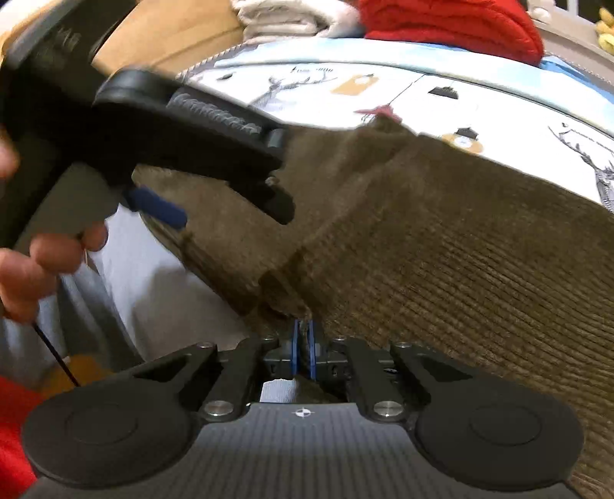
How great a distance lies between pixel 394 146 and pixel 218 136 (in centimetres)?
23.7

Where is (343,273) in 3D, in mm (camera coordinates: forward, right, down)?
(215, 29, 11)

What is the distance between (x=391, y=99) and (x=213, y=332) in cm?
45.5

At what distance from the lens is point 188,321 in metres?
0.23

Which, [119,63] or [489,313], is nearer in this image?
[489,313]

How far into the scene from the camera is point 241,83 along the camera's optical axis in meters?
0.66

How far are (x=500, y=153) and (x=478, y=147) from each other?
0.110 feet

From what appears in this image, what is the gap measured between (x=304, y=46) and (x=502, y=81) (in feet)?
2.16

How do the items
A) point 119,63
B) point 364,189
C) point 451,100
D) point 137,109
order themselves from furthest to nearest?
1. point 119,63
2. point 451,100
3. point 364,189
4. point 137,109

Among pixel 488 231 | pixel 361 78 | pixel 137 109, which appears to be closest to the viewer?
pixel 137 109

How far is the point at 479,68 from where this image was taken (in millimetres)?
491

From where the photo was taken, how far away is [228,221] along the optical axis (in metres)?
0.28

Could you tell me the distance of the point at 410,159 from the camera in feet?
0.84

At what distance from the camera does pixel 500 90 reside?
0.42 meters

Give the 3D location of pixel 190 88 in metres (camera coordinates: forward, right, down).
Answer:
(0.101, -0.049, -0.073)

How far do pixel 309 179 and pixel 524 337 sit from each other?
251mm

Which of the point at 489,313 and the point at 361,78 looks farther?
the point at 361,78

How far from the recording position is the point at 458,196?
0.752 feet

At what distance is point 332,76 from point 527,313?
1.986 feet

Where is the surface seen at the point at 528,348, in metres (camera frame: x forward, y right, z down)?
(0.145, 0.154, 0.062)

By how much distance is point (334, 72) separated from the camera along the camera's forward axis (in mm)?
563

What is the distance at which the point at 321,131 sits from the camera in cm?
34.1

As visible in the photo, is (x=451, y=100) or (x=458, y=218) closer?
(x=458, y=218)
